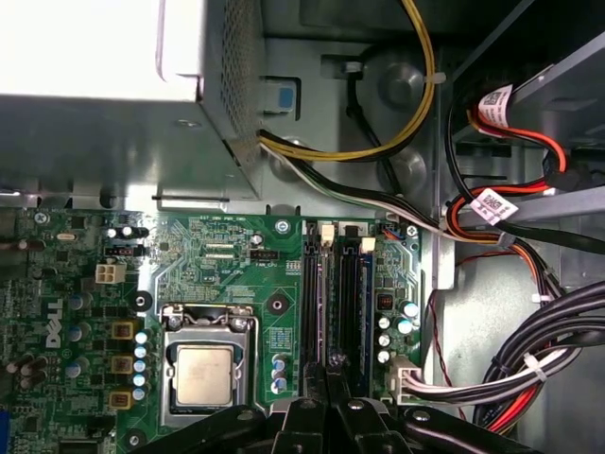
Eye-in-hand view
Question: What depth would a depth sensor at the camera report for the point at (333, 294)?
Answer: Roughly 199 mm

Question: Is the point at (216, 340) nearer the camera than the point at (340, 405), or is it the reverse?
Answer: The point at (340, 405)

Question: Tell me which of the point at (91, 432) and the point at (581, 83) is more distant from the lens.
Answer: The point at (91, 432)

Question: Find the distance between the point at (237, 217) and the camera.
Answer: Roughly 210 mm

Question: 200 mm: is the point at (87, 165) farther than that from the camera?
Answer: No

Question: Estimate the real-world distance between the point at (87, 165) and the point at (237, 217).
Answer: Roughly 90 mm

